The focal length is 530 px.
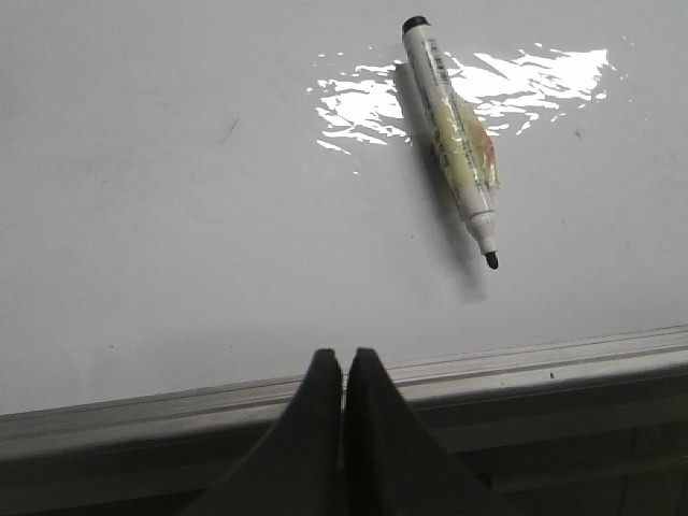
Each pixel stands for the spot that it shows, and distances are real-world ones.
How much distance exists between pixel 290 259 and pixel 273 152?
0.186 ft

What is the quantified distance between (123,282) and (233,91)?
0.362ft

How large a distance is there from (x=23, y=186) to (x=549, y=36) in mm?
281

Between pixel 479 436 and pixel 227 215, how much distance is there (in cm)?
15.3

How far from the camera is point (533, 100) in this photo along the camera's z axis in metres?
0.279

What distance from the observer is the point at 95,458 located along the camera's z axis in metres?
0.224

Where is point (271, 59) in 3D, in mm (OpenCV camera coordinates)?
(-39, -94, 282)

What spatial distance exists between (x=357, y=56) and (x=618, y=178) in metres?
0.148

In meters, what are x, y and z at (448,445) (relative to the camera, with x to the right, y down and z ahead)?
(0.045, 0.090, 0.229)

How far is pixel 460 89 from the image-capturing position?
28.0 centimetres

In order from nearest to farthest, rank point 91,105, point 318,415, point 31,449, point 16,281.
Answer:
point 318,415 < point 31,449 < point 16,281 < point 91,105

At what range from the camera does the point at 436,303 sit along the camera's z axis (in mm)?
249

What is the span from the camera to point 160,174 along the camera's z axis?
26.3 cm

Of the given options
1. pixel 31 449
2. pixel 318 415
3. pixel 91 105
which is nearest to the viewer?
pixel 318 415

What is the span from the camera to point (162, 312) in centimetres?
24.5

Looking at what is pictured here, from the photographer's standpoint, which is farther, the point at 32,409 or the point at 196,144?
the point at 196,144

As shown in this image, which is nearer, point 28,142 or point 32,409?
point 32,409

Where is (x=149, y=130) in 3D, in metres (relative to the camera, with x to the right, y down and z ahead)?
(-0.098, -0.053, 0.269)

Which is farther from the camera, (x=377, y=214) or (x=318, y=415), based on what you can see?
(x=377, y=214)

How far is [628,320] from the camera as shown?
0.815 ft

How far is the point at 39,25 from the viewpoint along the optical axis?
0.924ft

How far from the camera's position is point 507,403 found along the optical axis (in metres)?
0.237

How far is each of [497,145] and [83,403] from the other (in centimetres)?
22.9
